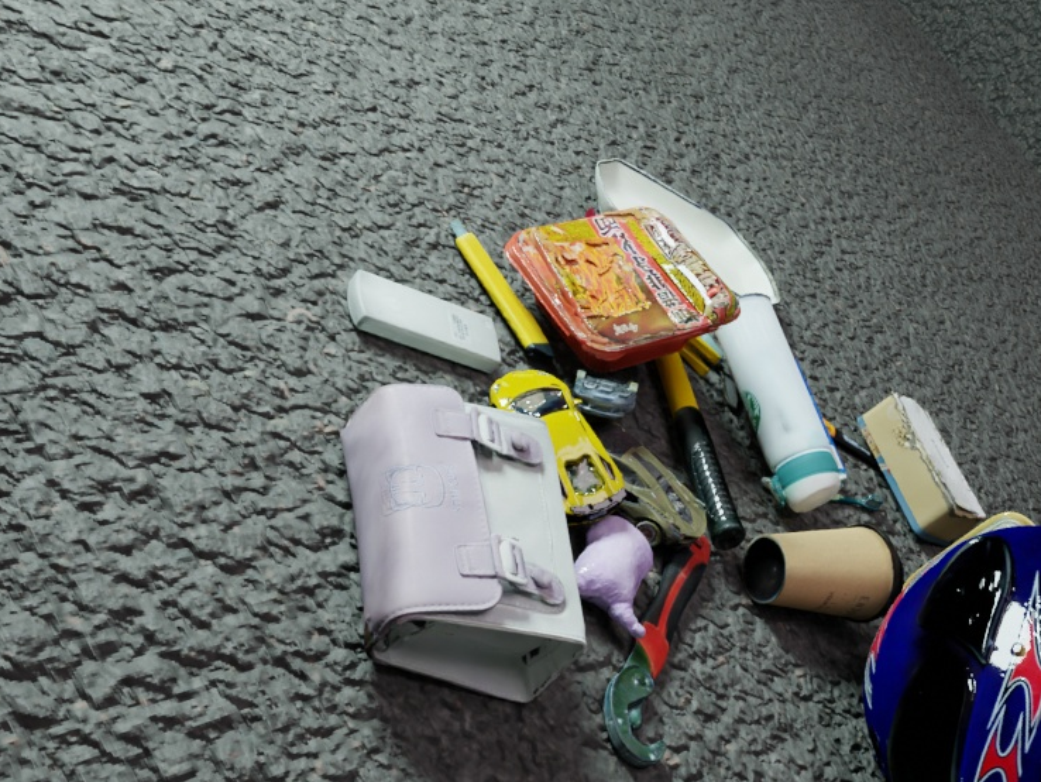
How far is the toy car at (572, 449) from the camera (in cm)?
104.4
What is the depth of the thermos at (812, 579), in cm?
117.3
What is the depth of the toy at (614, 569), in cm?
101.5
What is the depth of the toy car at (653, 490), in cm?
110.4
